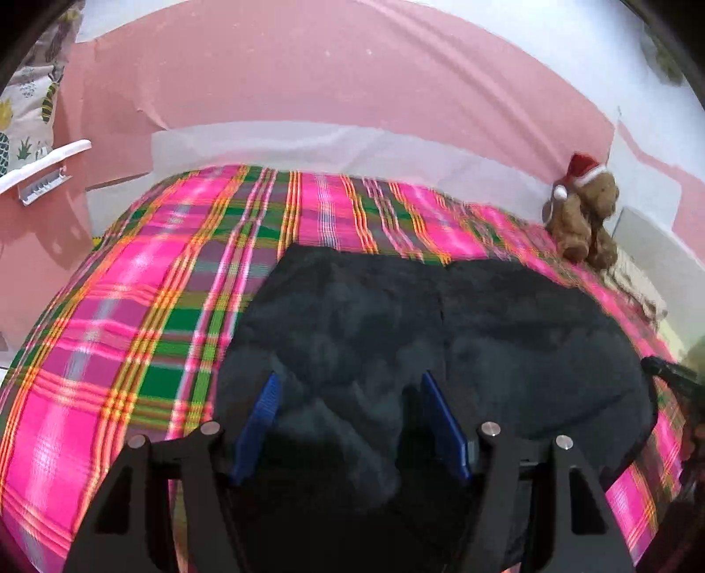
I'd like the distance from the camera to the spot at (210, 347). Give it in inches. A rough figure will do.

Somewhere near 9 inches.

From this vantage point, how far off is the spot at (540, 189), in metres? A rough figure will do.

It's roughly 0.77 metres from the lens.

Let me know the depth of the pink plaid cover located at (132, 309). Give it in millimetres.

I'd say 221 millimetres.

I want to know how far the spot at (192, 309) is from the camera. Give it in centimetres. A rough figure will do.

The spot at (192, 309) sits about 25 centimetres away.

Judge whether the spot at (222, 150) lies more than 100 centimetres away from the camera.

No

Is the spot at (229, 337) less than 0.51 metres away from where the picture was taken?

Yes

